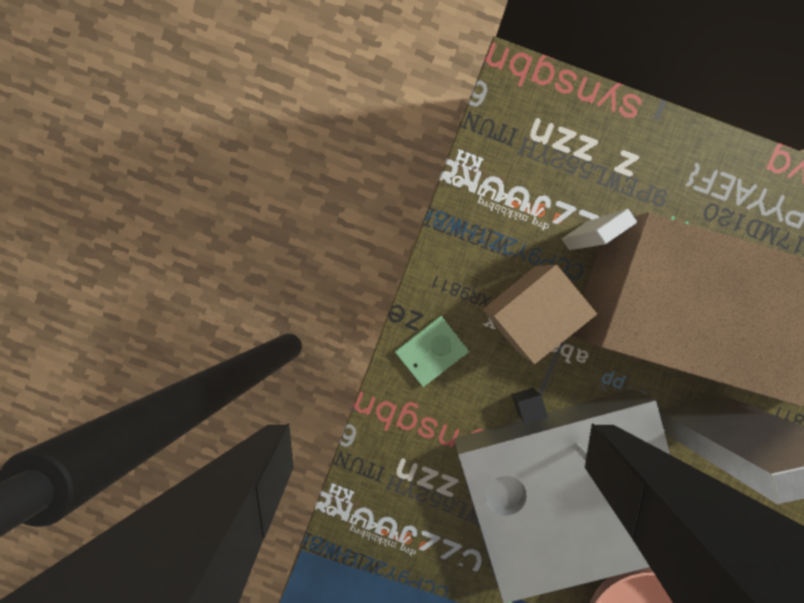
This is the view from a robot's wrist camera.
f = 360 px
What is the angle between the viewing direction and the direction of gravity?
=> 5°
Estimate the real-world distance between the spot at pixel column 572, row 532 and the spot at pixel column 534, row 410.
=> 5.0 inches
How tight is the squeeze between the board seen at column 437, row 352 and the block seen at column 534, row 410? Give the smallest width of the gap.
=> 2.7 inches
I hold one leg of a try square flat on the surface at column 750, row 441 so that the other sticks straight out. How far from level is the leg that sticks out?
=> 0°
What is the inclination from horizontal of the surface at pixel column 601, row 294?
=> 90°
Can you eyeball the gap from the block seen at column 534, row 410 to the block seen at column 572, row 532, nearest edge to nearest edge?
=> 0.2 inches
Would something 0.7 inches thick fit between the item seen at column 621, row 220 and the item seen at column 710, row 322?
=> no
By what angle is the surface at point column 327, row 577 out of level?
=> 90°
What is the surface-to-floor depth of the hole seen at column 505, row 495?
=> 0.4 inches
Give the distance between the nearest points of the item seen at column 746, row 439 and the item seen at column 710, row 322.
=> 0.6 inches
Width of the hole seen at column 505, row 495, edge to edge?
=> 1.7 inches
